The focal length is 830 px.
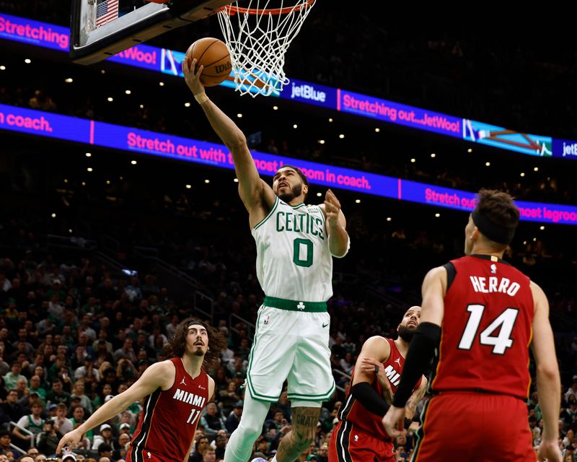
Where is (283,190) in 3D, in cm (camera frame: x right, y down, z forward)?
(-4, -32, 647)

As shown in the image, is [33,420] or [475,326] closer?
[475,326]

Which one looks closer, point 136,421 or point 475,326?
point 475,326

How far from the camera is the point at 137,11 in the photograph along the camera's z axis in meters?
7.03

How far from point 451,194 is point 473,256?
89.6ft

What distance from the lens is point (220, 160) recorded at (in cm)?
2616

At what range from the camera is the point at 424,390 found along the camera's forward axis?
694cm

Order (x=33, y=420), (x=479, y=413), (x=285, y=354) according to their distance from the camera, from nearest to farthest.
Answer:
(x=479, y=413) < (x=285, y=354) < (x=33, y=420)

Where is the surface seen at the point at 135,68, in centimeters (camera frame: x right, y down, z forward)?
(-441, -468, 2398)

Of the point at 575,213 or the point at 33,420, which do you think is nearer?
the point at 33,420

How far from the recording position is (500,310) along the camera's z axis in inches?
161

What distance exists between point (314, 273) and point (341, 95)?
22.4 meters

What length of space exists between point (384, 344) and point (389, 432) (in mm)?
2649

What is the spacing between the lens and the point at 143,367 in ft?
49.2

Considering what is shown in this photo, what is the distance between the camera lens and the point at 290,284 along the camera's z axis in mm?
6176

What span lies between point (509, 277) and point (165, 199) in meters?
25.7

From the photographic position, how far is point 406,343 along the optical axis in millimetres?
6785

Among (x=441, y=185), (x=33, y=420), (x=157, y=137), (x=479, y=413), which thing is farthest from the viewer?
(x=441, y=185)

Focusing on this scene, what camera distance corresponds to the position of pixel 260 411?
5.99m

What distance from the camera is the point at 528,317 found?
417cm

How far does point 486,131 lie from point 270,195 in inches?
1042

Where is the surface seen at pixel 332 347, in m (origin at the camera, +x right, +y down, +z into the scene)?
(1.10, 2.93, 21.02)

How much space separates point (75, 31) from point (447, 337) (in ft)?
16.5
